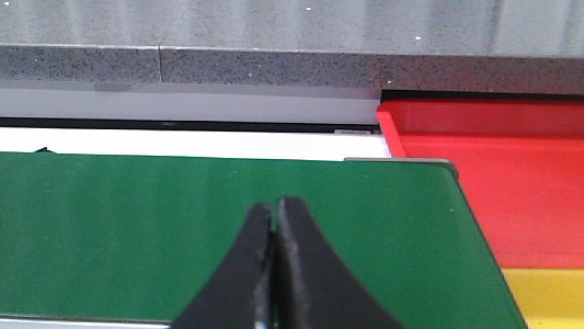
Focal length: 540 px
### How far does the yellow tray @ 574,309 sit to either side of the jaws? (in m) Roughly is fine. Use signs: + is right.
0.18

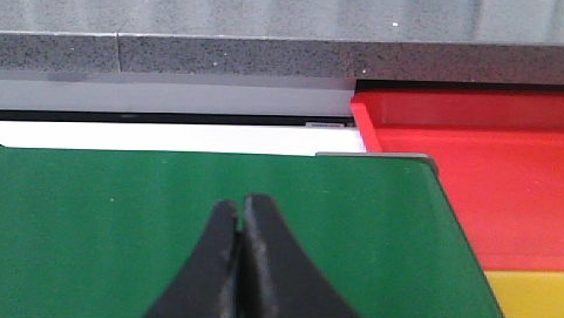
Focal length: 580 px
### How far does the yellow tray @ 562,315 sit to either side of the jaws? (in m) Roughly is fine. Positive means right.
0.18

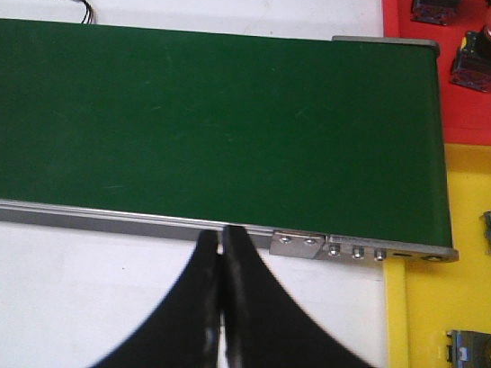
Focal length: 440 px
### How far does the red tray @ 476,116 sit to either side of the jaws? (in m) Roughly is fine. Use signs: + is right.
0.21

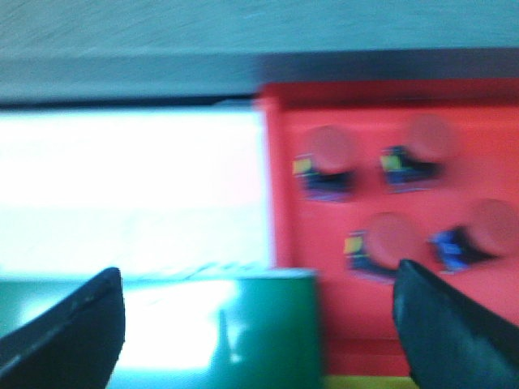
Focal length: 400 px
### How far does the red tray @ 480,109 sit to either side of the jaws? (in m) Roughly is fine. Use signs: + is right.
0.20

